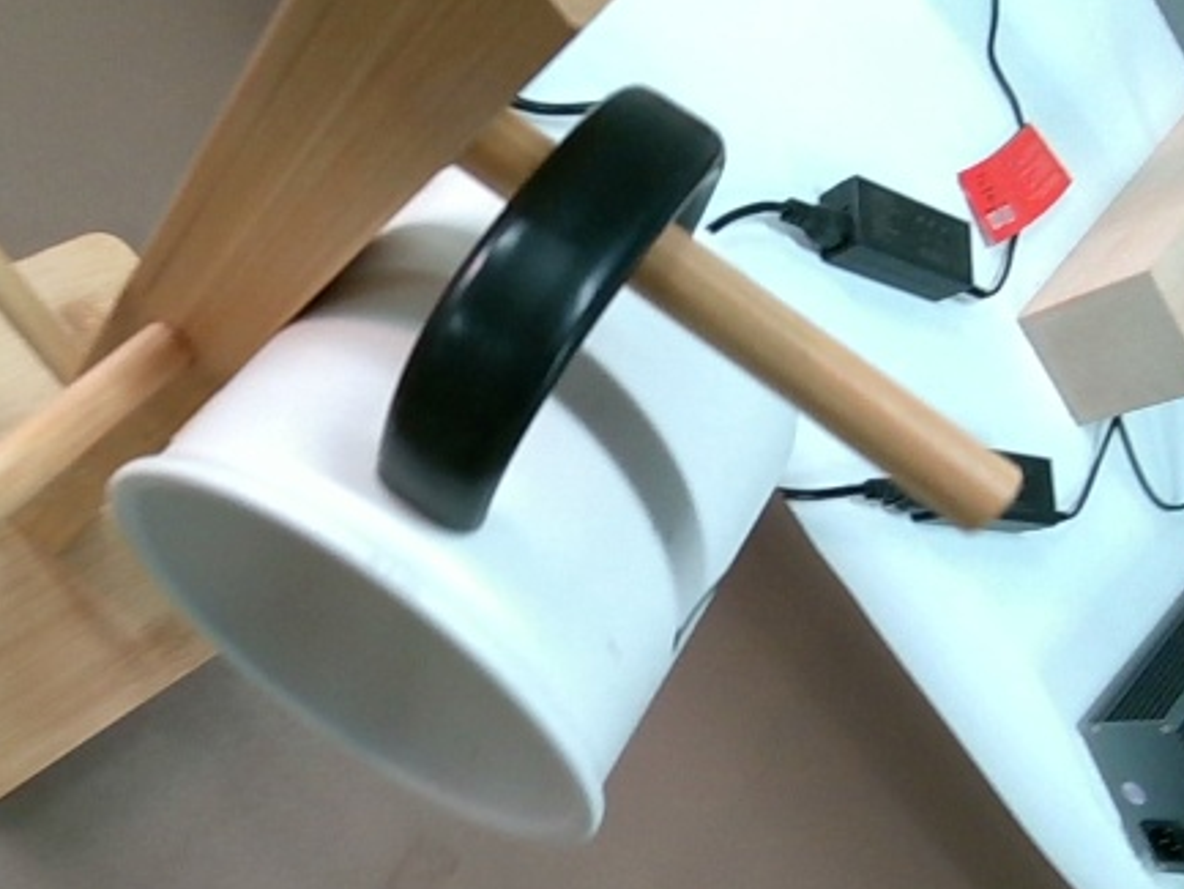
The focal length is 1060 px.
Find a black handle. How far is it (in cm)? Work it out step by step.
Pixel: (545, 291)
Opposite edges: (398, 496), (677, 107)
Size in pixels = sqrt((677 - 398)^2 + (496 - 107)^2) = 479 px
Physical size: about 5.8 cm
Depth = focal length * physical size / size in pixels = 1060 * 5.8 / 479 = 12.8 cm
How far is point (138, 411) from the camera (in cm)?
18.7
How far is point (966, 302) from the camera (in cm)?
70.2
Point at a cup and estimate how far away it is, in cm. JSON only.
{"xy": [452, 589], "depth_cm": 13.7}
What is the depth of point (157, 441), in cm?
23.3
